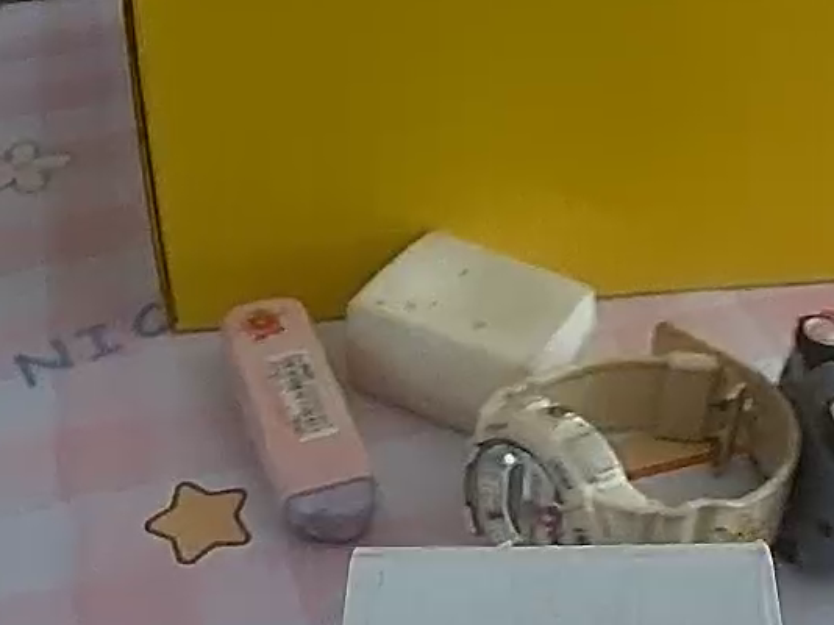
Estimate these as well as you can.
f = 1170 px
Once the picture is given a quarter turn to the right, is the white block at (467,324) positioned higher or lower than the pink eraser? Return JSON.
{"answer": "lower"}

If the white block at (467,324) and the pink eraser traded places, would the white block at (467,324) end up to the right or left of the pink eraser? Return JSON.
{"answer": "left"}

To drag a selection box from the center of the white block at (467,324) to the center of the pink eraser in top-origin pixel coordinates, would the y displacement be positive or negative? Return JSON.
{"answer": "positive"}

